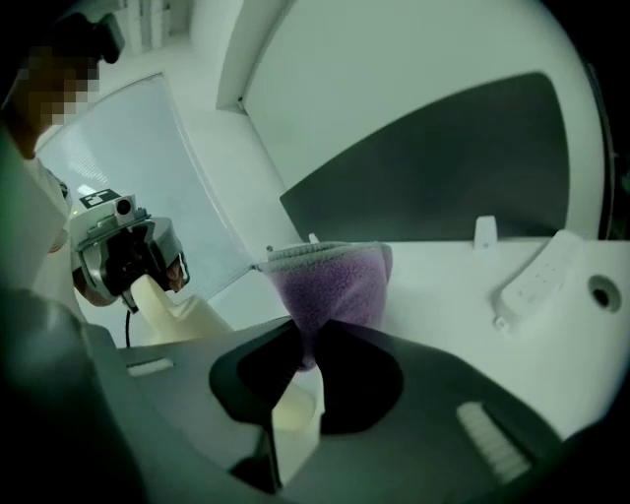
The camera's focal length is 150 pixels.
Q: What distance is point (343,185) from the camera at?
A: roughly 37.5 centimeters
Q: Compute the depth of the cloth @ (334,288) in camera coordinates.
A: roughly 9.4 centimeters
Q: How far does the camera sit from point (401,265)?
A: roughly 29.2 centimeters
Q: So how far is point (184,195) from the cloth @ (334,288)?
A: roughly 97.3 centimeters
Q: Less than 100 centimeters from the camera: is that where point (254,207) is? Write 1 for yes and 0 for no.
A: 1
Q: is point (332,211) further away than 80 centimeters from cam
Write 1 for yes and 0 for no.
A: 0
